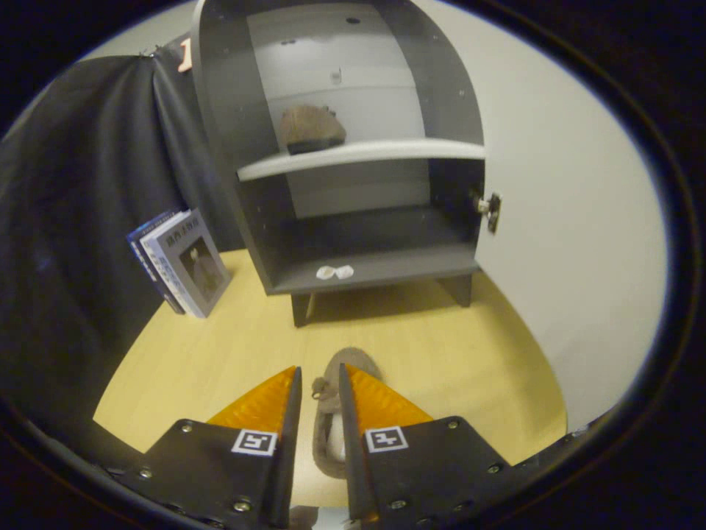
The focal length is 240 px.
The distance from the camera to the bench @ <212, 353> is 0.38m.
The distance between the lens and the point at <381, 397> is 0.10m.
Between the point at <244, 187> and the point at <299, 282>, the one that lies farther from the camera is the point at <299, 282>.
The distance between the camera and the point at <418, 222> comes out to 0.51m.
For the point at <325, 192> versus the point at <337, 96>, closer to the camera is the point at <337, 96>.
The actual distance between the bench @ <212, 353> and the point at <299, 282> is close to 0.25m.
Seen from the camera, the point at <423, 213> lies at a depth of 0.55m.
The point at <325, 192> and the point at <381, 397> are 0.55m apart.
